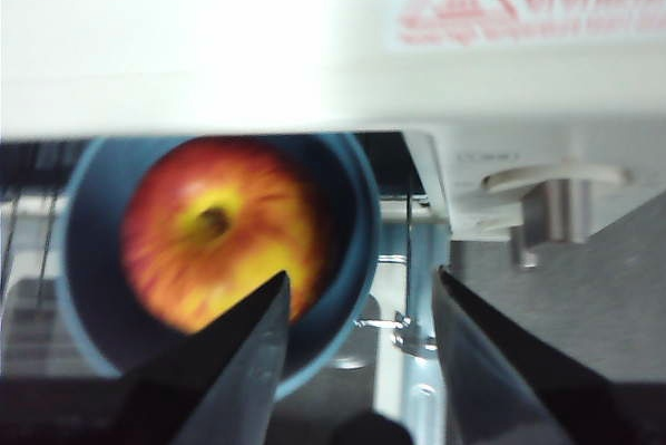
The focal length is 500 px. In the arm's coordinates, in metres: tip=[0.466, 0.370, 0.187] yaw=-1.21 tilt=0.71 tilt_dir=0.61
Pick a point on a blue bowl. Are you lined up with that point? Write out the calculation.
Blue bowl: at (117, 336)
Where the gripper would land, going straight down: (412, 314)
Offset right in the image ~ -0.094 m
Offset up in the image ~ -0.013 m
Image right, in the arm's axes = (cos(yaw), sin(yaw)) = (cos(-1.21), sin(-1.21)) = (0.353, -0.936)
Image up, in the arm's axes = (-sin(yaw), cos(yaw)) = (0.936, 0.353)
Move = offset right * image right + offset up * image up = -0.094 * (0.353, -0.936) + (-0.013) * (0.936, 0.353) = (-0.045, 0.083) m
Goal = tip + move = (0.466, 0.370) + (-0.045, 0.083) = (0.421, 0.453) m
Length of the move = sqrt((-0.045)**2 + 0.083**2) = 0.094 m
Lined up (within 0.02 m)? 0.094 >= 0.02, so no
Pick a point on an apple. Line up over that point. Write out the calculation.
Apple: at (226, 213)
Where the gripper would land, going straight down: (412, 314)
Offset right in the image ~ -0.047 m
Offset up in the image ~ 0.024 m
Image right, in the arm's axes = (cos(yaw), sin(yaw)) = (cos(-1.21), sin(-1.21)) = (0.353, -0.936)
Image up, in the arm's axes = (-sin(yaw), cos(yaw)) = (0.936, 0.353)
Move = offset right * image right + offset up * image up = -0.047 * (0.353, -0.936) + 0.024 * (0.936, 0.353) = (0.006, 0.052) m
Goal = tip + move = (0.466, 0.370) + (0.006, 0.052) = (0.472, 0.422) m
Length of the move = sqrt(0.006**2 + 0.052**2) = 0.052 m
Lined up already (within 0.02 m)? 0.052 >= 0.02, so no
